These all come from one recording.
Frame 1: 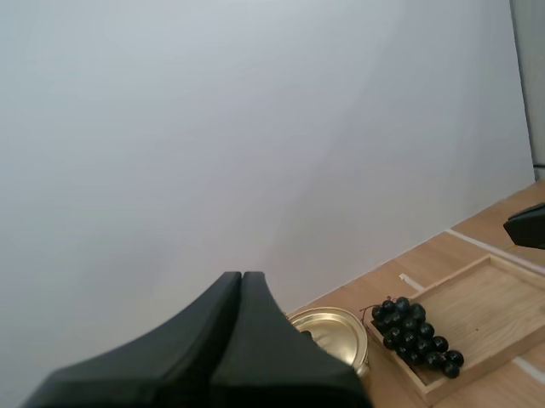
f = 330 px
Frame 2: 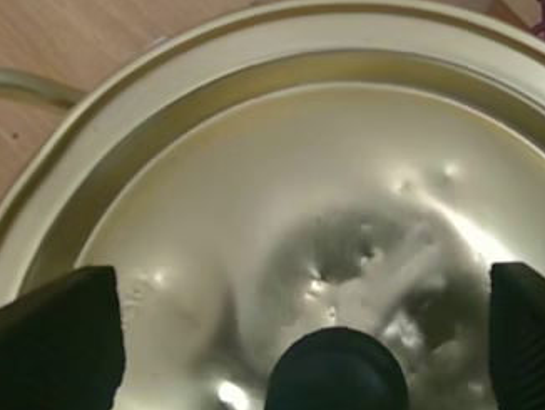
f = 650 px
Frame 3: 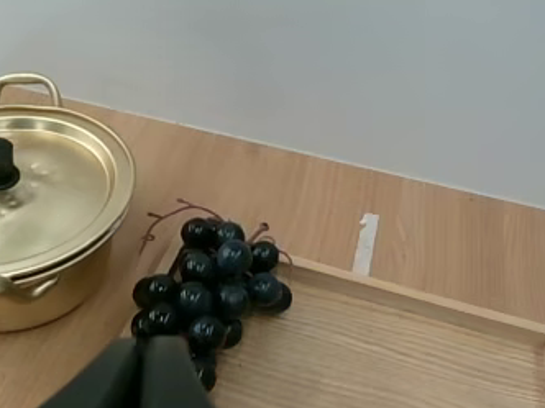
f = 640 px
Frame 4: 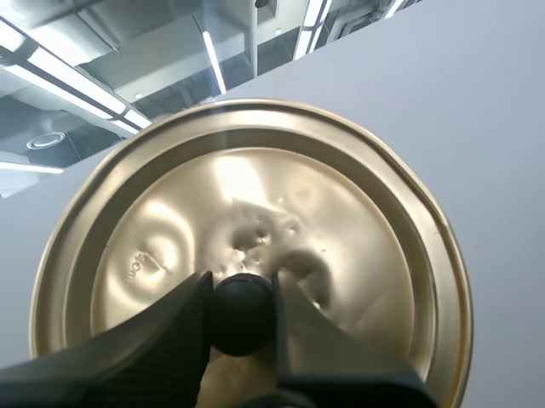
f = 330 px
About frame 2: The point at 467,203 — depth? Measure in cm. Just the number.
13.9
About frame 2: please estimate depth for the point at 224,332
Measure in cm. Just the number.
14.4
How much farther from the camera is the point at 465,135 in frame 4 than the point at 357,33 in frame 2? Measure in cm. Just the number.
11.4
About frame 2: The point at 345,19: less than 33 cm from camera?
Yep
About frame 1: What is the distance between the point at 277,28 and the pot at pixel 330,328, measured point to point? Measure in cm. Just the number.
48.5
